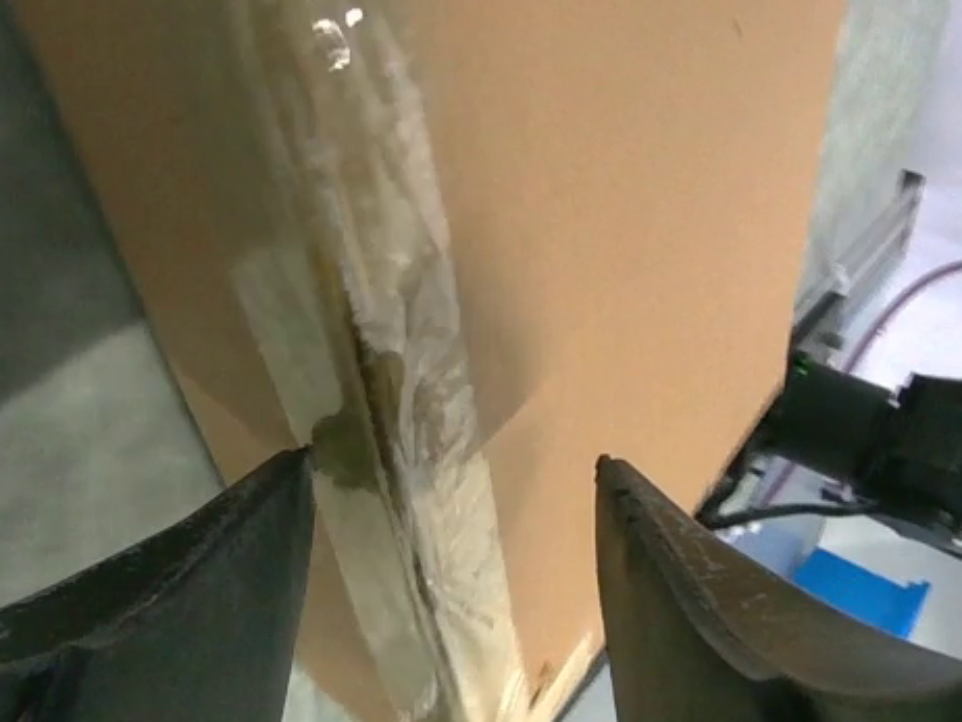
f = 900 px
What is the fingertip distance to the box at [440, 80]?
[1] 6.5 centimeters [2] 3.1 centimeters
[1]
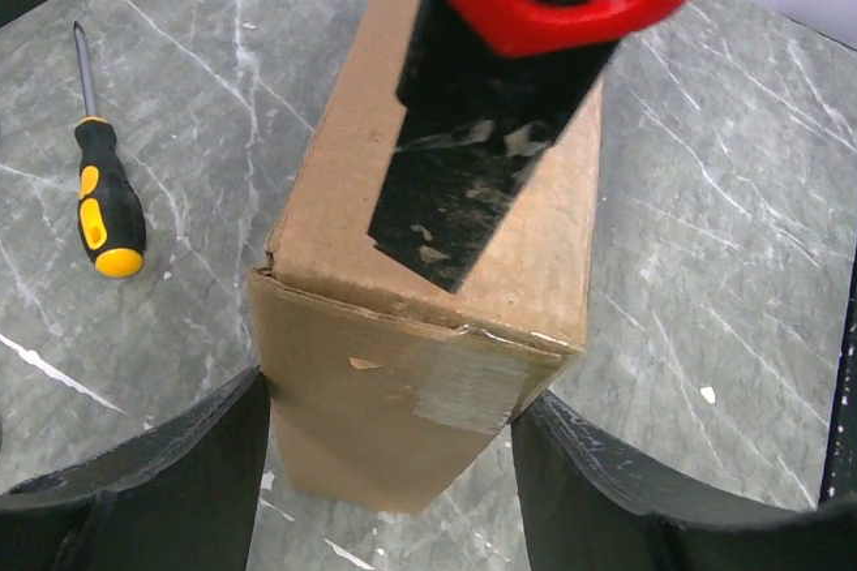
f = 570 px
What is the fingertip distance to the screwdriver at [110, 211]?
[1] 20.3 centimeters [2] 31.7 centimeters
[1]
